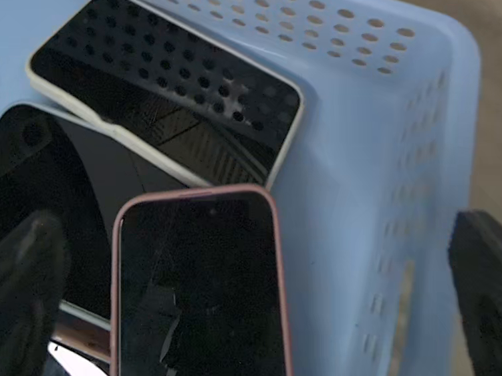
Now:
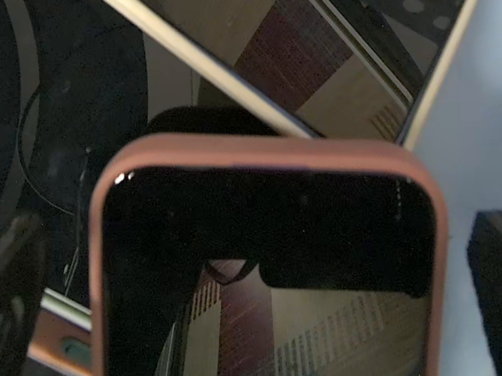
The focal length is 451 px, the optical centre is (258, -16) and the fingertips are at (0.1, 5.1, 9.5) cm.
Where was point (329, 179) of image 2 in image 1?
[223, 199]
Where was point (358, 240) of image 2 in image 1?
[234, 230]
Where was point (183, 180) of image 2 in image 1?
[156, 208]
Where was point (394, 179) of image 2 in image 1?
[251, 195]
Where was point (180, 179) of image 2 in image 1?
[154, 208]
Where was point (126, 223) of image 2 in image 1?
[129, 233]
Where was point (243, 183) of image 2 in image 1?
[184, 206]
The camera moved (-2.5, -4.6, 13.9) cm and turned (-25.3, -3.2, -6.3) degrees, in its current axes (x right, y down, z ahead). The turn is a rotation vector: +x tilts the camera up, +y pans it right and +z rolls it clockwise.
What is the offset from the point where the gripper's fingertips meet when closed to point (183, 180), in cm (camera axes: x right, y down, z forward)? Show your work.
Match in image 1: (156, 208)
Lens distortion: small, but non-square pixels can throw off triangulation
Depth ≈ 8.9 cm
Right of the camera ≈ -1.5 cm
Down from the camera ≈ 3.6 cm
Offset = (right, down, depth) - fingertips = (-1.5, 3.6, 8.9) - (0.1, 5.1, 9.5) = (-1.6, -1.5, -0.6) cm
Between the fingers? maybe
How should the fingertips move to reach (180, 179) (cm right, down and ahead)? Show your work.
Match in image 1: (154, 208)
Lens distortion: small, but non-square pixels can throw off triangulation
Depth ≈ 8.9 cm
Right of the camera ≈ -1.5 cm
Down from the camera ≈ 3.6 cm
Offset = (right, down, depth) - fingertips = (-1.5, 3.6, 8.9) - (0.1, 5.1, 9.5) = (-1.6, -1.5, -0.6) cm
Between the fingers? maybe
